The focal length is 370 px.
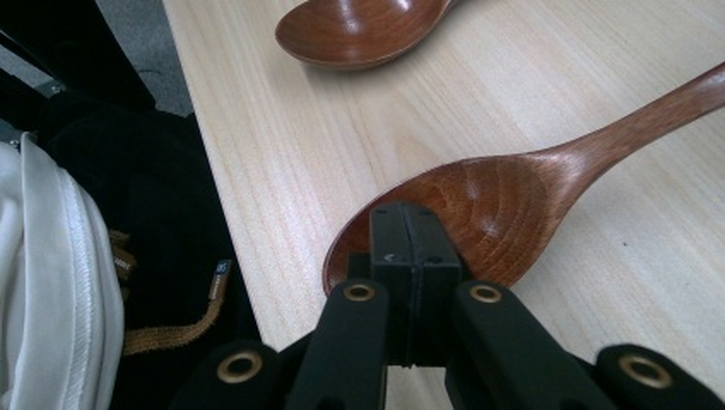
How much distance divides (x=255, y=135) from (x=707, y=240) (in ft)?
0.491

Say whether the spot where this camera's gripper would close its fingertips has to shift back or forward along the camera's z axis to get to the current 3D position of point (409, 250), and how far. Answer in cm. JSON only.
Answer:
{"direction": "back", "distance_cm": 3.7}

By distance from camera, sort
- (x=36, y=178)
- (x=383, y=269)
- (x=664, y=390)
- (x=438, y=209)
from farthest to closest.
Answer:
1. (x=36, y=178)
2. (x=438, y=209)
3. (x=383, y=269)
4. (x=664, y=390)

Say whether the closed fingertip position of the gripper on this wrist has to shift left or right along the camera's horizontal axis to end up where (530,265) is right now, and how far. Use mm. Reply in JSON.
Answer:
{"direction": "right", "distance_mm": 39}

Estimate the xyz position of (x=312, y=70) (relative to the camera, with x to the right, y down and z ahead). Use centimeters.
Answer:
(-2.1, -5.6, 15.4)

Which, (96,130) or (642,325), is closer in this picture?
(642,325)

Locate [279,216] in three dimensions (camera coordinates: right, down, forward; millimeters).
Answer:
(-29, 4, 130)

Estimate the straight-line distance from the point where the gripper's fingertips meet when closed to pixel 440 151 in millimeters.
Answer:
35

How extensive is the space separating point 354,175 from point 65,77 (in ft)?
1.151

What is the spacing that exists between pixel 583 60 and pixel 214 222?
21.3cm

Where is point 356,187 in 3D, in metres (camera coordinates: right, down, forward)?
(-0.002, -0.006, 0.129)

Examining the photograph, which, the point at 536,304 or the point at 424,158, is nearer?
the point at 536,304

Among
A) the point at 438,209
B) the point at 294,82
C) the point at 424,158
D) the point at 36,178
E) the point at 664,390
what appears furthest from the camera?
the point at 36,178

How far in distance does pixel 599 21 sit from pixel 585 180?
85mm

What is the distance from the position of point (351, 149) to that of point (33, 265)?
5.69 inches

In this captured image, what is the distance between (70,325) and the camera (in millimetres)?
155

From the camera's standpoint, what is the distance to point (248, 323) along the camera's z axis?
0.679ft

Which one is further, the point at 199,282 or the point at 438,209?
the point at 199,282

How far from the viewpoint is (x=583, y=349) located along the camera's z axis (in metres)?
0.099

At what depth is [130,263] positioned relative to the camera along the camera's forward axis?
0.190 metres

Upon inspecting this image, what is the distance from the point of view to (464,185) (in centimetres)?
9.6

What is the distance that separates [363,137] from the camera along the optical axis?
13.7 centimetres

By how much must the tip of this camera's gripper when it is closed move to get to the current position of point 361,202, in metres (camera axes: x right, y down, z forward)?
(-0.009, -0.007, 0.014)

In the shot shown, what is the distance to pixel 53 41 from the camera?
31.2 cm

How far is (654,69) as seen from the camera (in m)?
0.128

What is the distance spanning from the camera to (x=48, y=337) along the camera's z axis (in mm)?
148

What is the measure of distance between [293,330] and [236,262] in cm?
12.4
